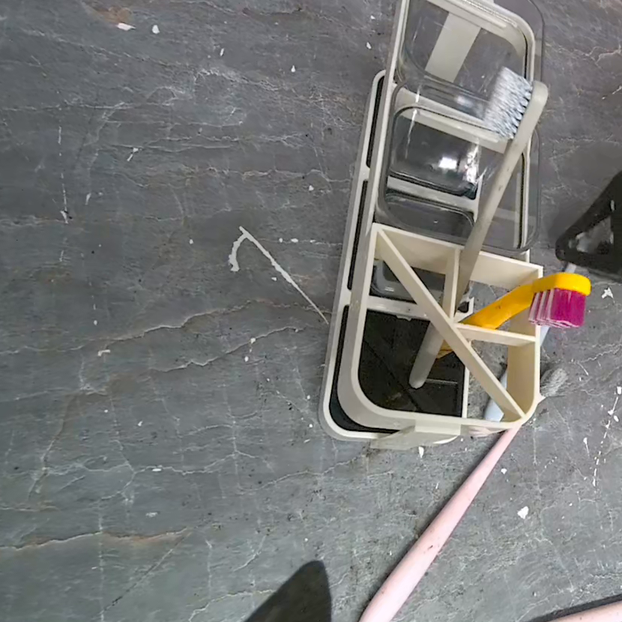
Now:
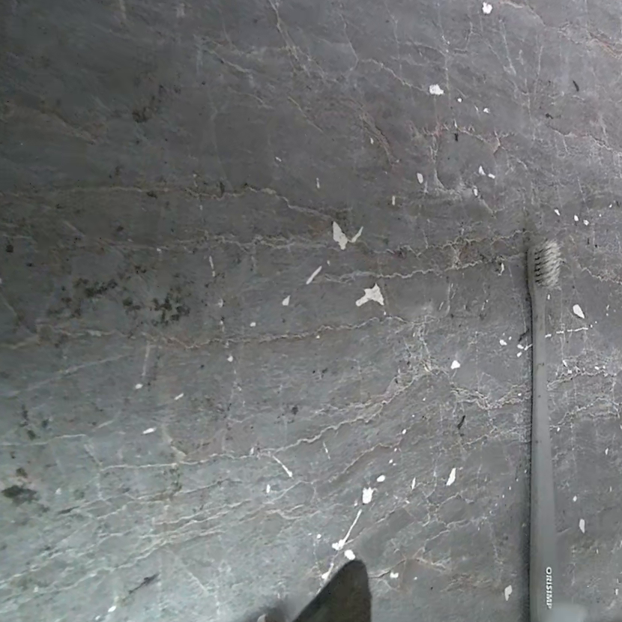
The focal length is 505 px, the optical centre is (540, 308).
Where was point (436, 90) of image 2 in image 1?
hidden
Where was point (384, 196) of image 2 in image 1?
hidden
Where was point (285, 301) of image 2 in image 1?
hidden
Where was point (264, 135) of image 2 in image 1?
[558, 223]
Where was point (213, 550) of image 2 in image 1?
[562, 403]
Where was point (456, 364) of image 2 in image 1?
out of view
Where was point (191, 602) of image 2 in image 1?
[557, 424]
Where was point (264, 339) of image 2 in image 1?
hidden
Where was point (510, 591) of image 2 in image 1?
out of view
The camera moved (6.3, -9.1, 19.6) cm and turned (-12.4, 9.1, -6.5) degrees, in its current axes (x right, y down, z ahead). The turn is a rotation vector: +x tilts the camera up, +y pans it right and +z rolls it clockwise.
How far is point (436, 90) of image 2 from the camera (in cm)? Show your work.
Same point in image 1: hidden, so can't triangulate
Estimated depth ≈ 22.2 cm
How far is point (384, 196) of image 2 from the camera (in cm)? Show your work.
Same point in image 1: hidden, so can't triangulate
Estimated depth ≈ 20.5 cm
